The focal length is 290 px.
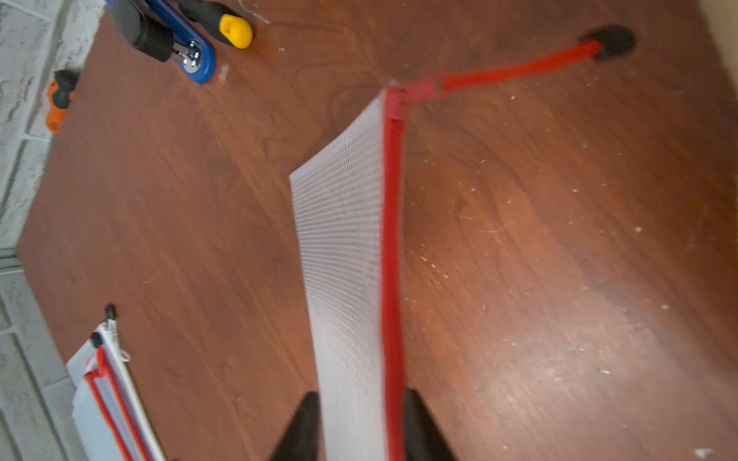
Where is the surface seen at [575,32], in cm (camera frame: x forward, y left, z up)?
(16.7, -11.7, 10.5)

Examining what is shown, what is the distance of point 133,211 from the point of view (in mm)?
382

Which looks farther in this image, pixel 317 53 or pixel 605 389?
pixel 317 53

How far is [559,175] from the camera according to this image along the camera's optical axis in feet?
0.580

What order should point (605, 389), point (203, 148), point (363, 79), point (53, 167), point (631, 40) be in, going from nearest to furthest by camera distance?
point (631, 40) → point (605, 389) → point (363, 79) → point (203, 148) → point (53, 167)

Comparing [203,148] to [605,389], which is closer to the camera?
[605,389]

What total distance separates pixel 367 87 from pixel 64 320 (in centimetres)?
66.2

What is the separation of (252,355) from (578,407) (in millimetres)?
281

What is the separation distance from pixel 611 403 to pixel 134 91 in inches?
21.07

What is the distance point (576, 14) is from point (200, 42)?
0.313m

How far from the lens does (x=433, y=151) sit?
0.207 meters

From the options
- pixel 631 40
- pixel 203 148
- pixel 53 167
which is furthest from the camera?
pixel 53 167

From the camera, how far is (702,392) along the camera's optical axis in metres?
0.160

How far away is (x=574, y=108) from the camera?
171 millimetres

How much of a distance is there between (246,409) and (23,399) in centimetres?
48.3

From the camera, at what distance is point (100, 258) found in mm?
433

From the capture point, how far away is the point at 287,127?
26.0 cm

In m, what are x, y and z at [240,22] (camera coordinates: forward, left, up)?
(0.254, 0.112, 0.170)

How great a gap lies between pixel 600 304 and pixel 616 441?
0.080 meters

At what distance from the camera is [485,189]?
195mm

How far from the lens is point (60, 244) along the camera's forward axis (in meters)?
0.491

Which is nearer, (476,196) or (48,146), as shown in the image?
(476,196)

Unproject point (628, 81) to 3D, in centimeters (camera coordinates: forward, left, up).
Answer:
(15.9, -14.0, 7.5)
